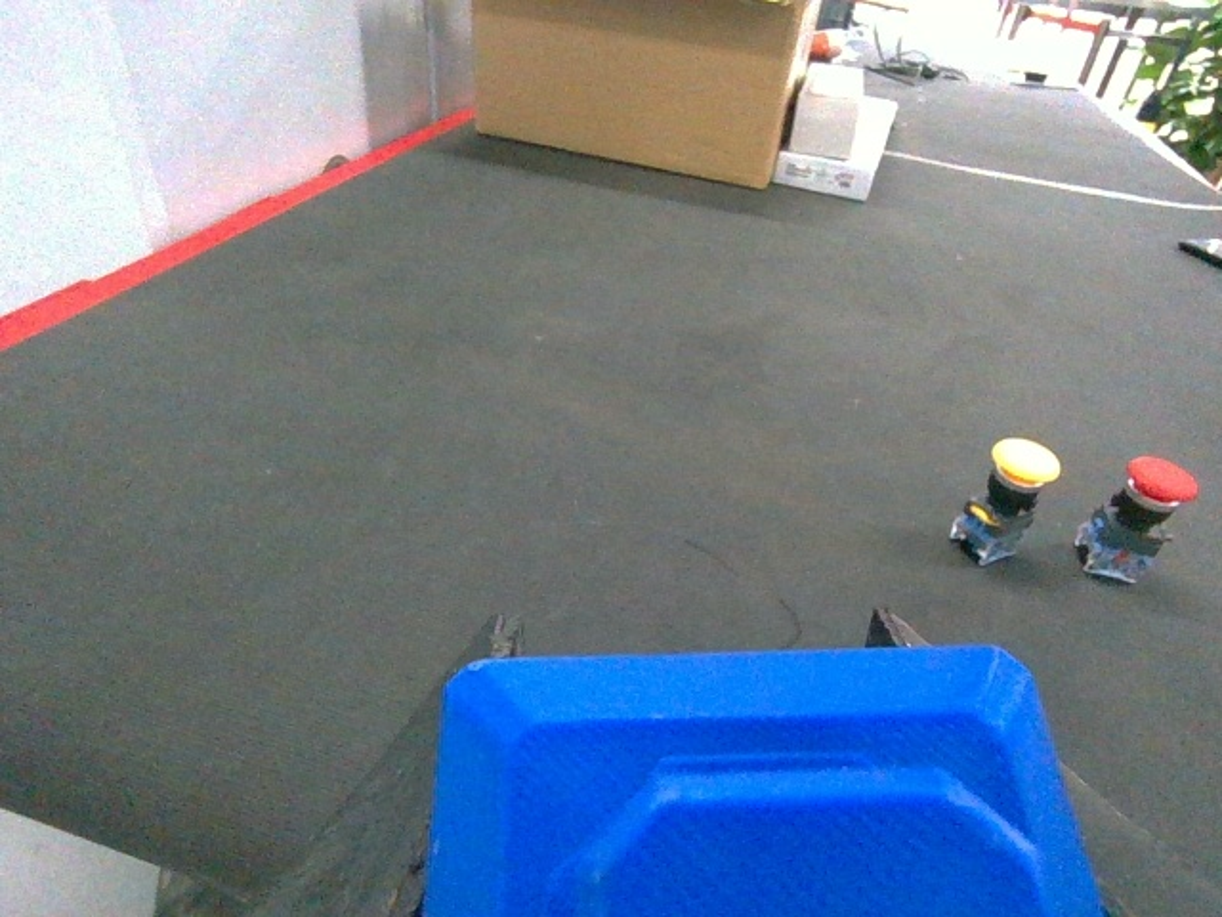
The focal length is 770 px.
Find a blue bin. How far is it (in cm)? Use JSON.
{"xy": [846, 782], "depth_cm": 5.6}
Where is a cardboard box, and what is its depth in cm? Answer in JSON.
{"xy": [816, 172], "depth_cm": 110.2}
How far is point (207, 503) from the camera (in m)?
0.480
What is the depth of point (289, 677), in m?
0.388
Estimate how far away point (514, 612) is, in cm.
43.4
